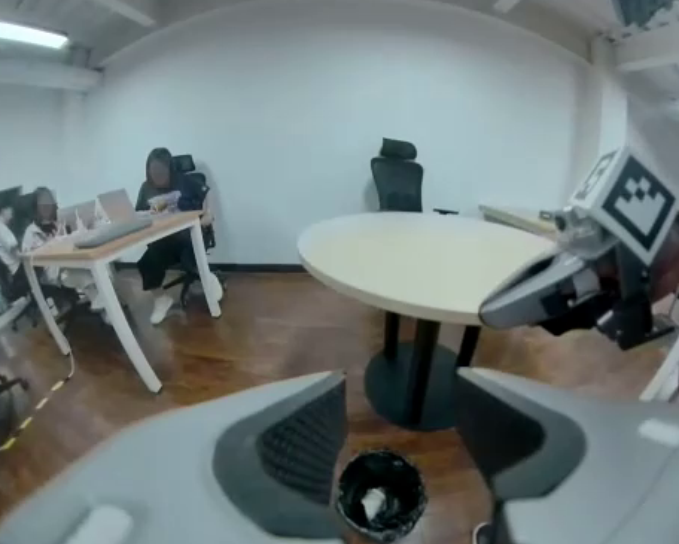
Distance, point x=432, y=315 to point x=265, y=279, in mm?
Around 1862 mm.

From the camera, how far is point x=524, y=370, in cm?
Roughly 91.9 cm.

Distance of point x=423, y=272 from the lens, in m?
0.439 m, roughly.

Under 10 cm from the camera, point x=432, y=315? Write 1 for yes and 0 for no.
0

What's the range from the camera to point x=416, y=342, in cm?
62.3 cm, roughly.

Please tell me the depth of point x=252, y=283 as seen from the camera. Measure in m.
Maybe 1.915 m.

